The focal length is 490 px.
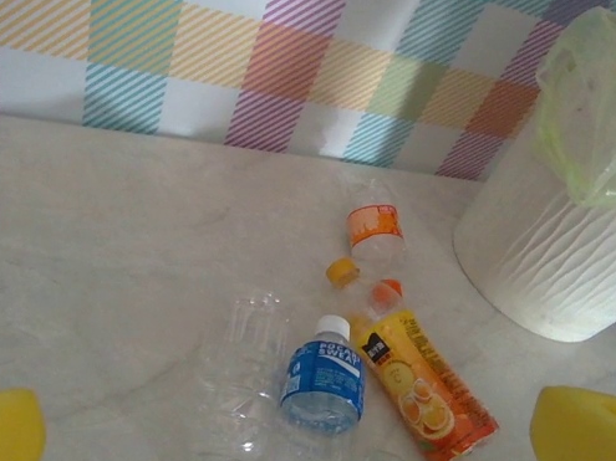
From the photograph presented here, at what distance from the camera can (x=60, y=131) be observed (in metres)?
0.534

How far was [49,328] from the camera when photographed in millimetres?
375

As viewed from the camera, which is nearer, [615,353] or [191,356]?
[191,356]

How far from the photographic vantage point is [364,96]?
0.644 m

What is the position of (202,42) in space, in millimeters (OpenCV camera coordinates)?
(-117, -208, 533)

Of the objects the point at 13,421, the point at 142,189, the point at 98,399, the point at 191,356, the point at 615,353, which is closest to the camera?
the point at 13,421

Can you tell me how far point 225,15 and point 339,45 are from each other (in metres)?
0.140

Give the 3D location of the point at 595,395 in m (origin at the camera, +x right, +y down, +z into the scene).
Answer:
(0.050, 0.029, 0.087)

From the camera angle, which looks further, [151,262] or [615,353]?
[615,353]

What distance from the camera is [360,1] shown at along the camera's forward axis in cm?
54.8

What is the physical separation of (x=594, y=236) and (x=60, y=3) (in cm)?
57.2

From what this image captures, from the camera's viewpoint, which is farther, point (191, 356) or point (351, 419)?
point (191, 356)

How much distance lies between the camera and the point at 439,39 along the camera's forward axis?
2.007ft

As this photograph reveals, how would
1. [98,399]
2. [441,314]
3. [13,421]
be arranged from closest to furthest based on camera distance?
[13,421], [98,399], [441,314]

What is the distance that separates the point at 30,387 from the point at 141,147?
0.309 metres

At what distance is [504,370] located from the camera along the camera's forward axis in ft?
1.742

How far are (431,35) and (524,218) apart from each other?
24.9 cm

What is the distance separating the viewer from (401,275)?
578mm

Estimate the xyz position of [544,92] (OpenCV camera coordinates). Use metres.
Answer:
(0.242, -0.142, 0.510)

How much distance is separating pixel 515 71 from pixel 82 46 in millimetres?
554

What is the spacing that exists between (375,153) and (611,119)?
335 mm

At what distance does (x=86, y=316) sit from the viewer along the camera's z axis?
1.292 ft

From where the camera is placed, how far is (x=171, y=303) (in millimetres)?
433
